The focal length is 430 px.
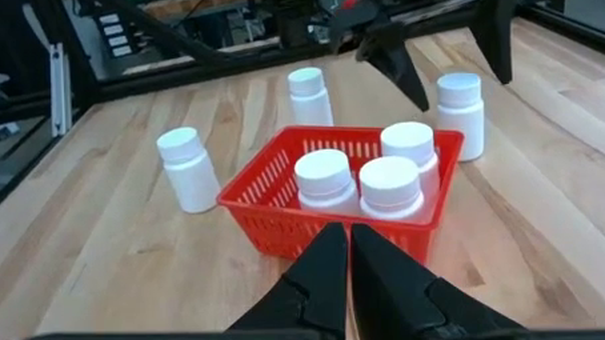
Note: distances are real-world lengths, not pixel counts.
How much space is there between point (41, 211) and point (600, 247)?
501 millimetres

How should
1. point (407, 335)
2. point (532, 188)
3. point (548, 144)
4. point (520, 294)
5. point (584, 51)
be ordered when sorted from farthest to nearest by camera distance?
point (584, 51) > point (548, 144) > point (532, 188) > point (520, 294) > point (407, 335)

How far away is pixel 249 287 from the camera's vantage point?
1.008 ft

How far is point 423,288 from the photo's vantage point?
0.070 m

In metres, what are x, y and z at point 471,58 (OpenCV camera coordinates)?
(0.231, -0.153, 0.586)

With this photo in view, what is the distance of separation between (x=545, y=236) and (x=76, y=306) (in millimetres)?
340

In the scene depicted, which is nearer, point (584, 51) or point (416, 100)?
point (416, 100)

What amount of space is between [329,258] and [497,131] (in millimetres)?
383

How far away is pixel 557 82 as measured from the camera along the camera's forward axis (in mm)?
476

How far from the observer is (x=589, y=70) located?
1.592ft

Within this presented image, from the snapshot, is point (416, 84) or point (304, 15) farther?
point (304, 15)

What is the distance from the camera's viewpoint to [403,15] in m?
0.359

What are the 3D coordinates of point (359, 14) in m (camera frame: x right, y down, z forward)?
(0.045, -0.123, 0.343)

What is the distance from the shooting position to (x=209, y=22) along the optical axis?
67.01 inches

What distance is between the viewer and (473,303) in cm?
6.5

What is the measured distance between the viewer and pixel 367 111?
51.1 centimetres

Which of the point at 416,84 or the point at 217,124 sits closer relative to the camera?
the point at 416,84

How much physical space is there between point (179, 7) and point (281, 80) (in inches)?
45.79

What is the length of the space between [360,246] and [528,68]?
526 millimetres

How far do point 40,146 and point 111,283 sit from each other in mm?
381

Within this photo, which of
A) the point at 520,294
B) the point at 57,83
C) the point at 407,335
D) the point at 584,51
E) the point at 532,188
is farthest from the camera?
the point at 57,83

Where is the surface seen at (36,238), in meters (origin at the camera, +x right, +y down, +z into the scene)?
(-0.251, 0.064, 0.416)

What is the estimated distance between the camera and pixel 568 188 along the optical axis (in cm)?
32.5
